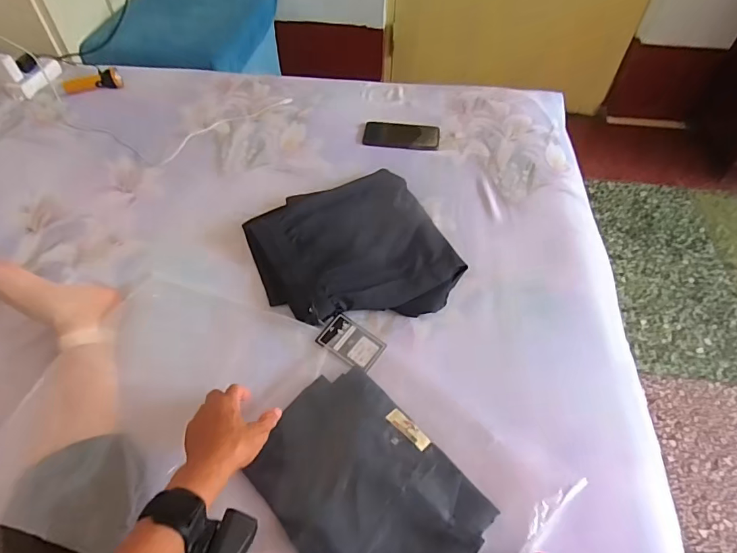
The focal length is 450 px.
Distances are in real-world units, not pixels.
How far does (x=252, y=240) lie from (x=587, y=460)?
1.866ft

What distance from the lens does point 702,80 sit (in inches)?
62.56

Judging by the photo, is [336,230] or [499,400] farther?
[336,230]

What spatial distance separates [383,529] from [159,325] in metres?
0.407

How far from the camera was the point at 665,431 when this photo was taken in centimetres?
103.6

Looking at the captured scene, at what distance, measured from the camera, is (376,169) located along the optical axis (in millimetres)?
851

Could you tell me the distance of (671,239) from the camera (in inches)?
54.92

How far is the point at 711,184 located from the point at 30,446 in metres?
2.043

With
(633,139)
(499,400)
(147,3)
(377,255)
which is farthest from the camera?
(633,139)

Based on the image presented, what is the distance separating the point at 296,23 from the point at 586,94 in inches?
43.76

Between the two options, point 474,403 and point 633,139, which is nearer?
point 474,403

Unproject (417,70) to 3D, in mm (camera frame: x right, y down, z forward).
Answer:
(188, -793, 1739)

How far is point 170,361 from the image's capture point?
2.020ft

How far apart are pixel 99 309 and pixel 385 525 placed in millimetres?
477

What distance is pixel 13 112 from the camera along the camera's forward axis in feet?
3.047

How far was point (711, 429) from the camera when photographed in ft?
3.401

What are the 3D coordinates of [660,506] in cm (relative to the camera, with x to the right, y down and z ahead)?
(34.4, 27.2, 53.4)

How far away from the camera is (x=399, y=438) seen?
545 mm

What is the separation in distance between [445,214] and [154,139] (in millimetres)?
593

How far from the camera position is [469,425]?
0.575 metres

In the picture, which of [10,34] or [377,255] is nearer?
[377,255]

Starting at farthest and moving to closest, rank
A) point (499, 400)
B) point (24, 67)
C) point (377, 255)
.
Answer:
point (24, 67)
point (377, 255)
point (499, 400)

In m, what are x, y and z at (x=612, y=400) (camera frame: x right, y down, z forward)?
(0.316, 0.161, 0.585)
